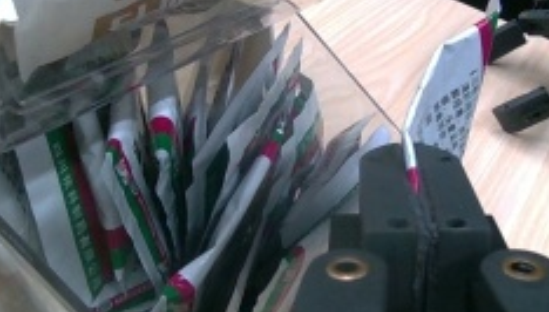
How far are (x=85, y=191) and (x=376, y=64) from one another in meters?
0.296

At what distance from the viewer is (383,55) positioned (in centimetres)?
42.4

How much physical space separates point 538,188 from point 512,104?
0.062 meters

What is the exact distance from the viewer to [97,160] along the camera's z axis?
0.530ft

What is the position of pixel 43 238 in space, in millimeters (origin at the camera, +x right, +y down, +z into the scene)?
(-63, 23, 154)

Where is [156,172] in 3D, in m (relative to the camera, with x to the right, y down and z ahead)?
(-0.033, 0.005, 0.154)

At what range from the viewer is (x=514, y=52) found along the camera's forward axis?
1.431 ft

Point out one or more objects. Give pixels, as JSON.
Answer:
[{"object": "sachet", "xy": [453, 90]}]

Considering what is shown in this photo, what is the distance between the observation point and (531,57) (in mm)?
432

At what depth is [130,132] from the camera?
15.1 centimetres

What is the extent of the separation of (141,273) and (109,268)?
10mm

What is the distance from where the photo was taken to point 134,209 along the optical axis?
0.150 metres

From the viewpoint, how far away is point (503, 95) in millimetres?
383

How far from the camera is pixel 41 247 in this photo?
0.509 ft
